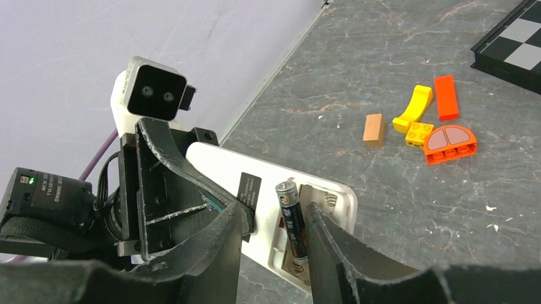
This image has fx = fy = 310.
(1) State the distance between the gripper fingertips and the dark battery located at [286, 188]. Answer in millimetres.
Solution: Approx. 12mm
